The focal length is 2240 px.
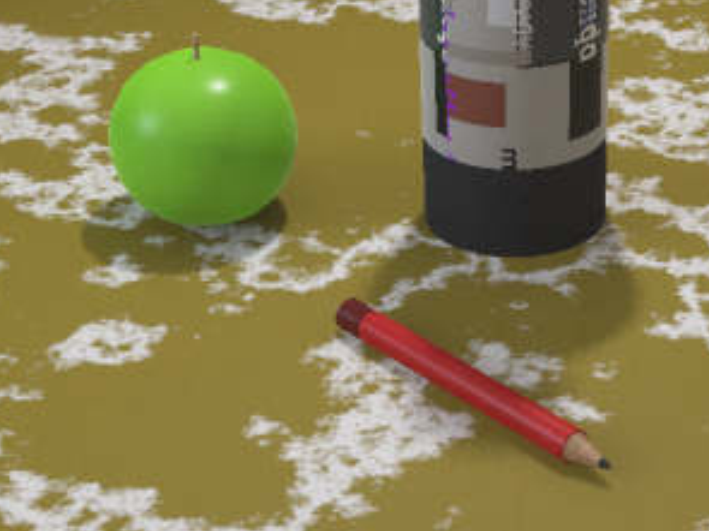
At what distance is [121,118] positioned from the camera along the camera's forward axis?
3.003 ft

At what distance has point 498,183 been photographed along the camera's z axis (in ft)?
2.930

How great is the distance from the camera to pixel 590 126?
89.4cm

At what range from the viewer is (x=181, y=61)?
0.917 m

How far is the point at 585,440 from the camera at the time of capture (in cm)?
77.2

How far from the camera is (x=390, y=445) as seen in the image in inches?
31.27

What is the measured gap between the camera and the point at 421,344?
82.8 centimetres
